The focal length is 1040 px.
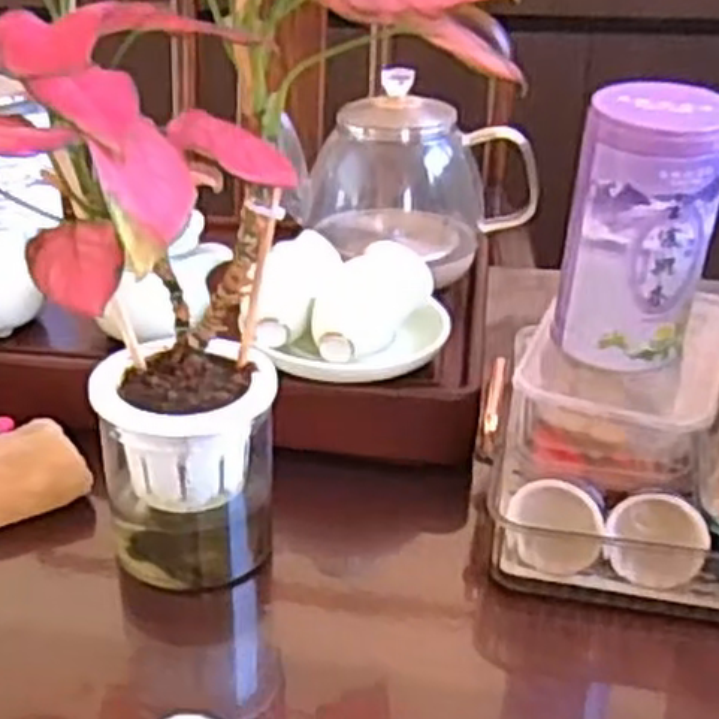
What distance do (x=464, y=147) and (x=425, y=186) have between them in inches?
1.77

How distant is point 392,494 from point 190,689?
21.6 centimetres

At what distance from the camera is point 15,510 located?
0.641 m

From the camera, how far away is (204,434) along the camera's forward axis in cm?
57.4

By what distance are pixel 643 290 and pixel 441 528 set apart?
0.240 m

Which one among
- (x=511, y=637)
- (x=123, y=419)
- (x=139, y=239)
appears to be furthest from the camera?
(x=511, y=637)

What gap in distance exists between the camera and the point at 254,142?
52.5cm

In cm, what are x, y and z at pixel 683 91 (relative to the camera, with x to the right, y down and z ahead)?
(18.1, -15.0, 62.1)

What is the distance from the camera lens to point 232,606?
0.645 meters

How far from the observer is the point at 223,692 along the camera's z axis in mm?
650

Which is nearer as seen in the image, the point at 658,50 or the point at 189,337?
the point at 189,337

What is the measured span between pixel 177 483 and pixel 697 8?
5.936 ft

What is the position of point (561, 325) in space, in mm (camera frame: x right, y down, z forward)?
(126, -20, 675)

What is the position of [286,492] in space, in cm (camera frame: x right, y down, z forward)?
(-5.6, 10.1, 77.2)

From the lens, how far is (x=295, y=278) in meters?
0.729

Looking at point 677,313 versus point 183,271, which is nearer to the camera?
point 677,313

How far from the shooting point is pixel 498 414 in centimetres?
66.4

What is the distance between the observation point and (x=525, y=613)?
62.1cm

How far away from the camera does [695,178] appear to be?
59.5 centimetres

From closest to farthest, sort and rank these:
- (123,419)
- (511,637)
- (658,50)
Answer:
(123,419) → (511,637) → (658,50)

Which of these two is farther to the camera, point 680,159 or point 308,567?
point 308,567

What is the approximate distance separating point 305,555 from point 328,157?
0.322 m

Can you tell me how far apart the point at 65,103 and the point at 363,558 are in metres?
0.441
